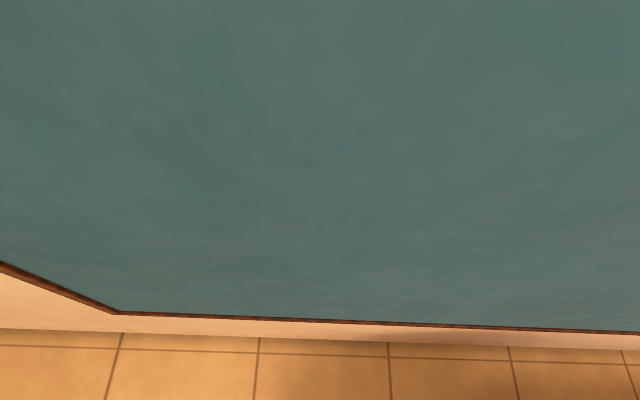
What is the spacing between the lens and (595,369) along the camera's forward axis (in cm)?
125.3

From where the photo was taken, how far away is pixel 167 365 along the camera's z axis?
3.640 feet

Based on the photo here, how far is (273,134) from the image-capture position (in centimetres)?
14.8

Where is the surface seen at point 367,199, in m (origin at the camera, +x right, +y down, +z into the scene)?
(0.028, 0.000, 0.200)

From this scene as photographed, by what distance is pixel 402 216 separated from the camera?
0.219 m

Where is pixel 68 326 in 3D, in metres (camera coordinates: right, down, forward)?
(-0.752, 0.378, 1.026)

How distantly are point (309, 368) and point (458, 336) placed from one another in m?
0.492

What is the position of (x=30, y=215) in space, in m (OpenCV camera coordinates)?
(-0.195, 0.010, 0.231)

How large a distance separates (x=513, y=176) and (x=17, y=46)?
0.209m

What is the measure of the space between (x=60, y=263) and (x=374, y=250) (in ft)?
0.987

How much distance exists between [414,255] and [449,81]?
192 millimetres

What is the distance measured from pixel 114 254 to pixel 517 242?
33.2 centimetres

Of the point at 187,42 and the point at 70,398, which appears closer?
the point at 187,42

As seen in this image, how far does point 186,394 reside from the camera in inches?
42.49

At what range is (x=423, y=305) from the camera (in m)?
0.476

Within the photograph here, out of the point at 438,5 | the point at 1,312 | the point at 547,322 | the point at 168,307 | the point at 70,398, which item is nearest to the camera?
the point at 438,5

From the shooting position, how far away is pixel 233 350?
1.151 metres

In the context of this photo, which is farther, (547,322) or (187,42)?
(547,322)

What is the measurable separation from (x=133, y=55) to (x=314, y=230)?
15.8 cm

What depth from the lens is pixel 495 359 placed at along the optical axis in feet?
4.037

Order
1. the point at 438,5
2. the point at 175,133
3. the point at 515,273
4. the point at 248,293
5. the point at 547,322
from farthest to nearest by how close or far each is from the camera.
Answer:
the point at 547,322 → the point at 248,293 → the point at 515,273 → the point at 175,133 → the point at 438,5

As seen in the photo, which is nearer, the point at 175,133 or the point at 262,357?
the point at 175,133

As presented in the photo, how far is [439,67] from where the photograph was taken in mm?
115
